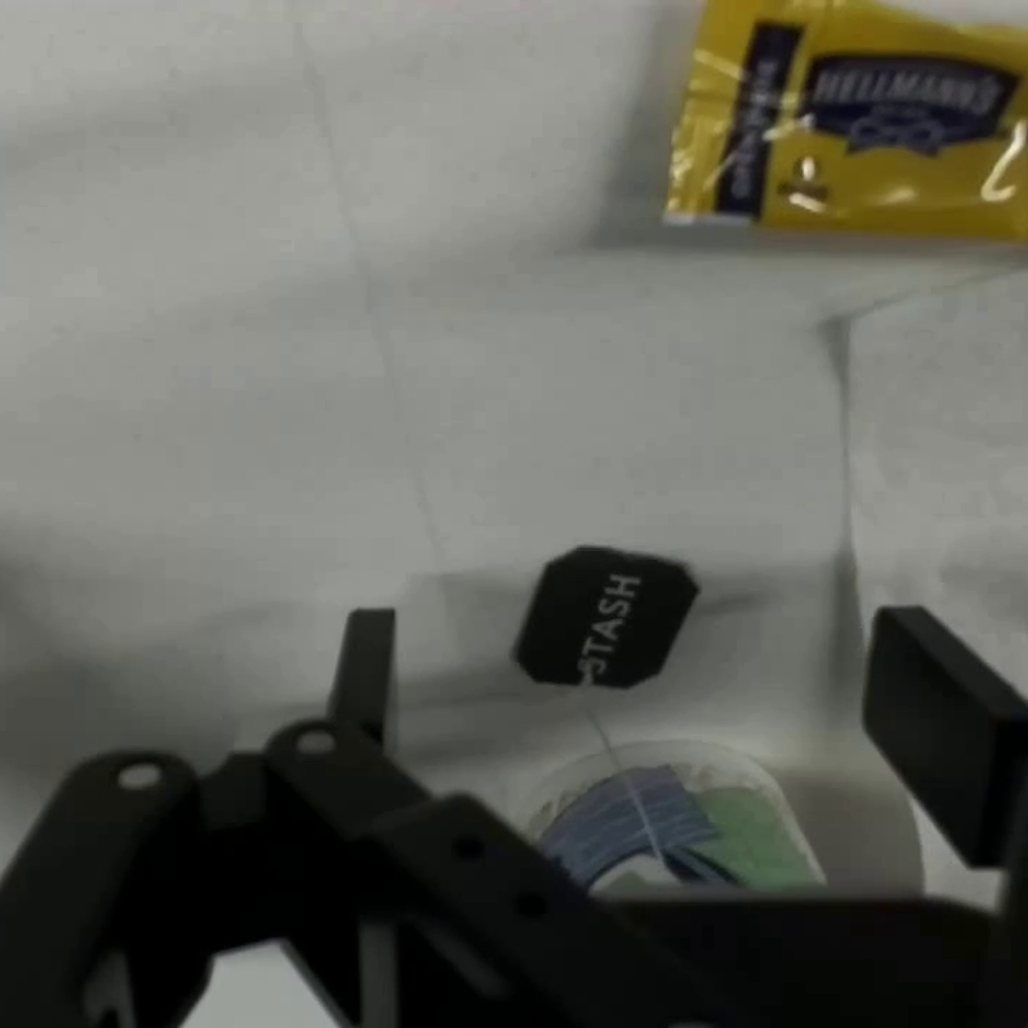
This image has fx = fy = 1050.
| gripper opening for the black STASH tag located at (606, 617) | 0.029 metres. |
